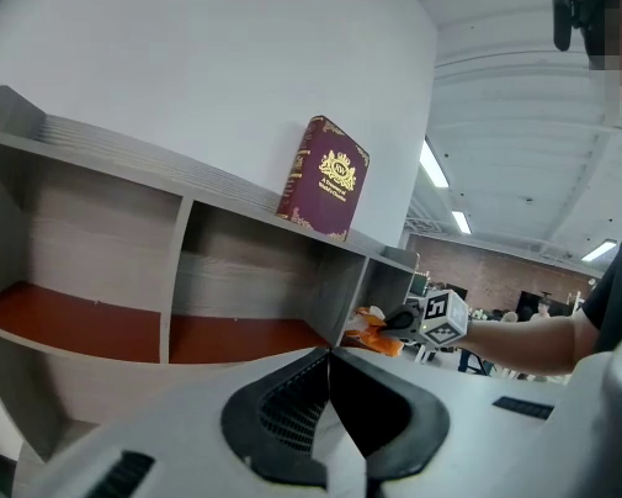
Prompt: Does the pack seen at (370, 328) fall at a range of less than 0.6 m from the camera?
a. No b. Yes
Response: b

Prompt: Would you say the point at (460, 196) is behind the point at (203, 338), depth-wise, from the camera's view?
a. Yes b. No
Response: a

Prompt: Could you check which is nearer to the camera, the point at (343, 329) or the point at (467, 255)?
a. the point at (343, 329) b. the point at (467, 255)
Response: a

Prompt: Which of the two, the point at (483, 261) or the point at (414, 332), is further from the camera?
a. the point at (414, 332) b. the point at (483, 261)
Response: b

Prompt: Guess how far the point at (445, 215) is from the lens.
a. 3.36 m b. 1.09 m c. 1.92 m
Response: a

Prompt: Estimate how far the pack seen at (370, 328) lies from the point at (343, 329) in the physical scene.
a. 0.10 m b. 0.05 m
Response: a

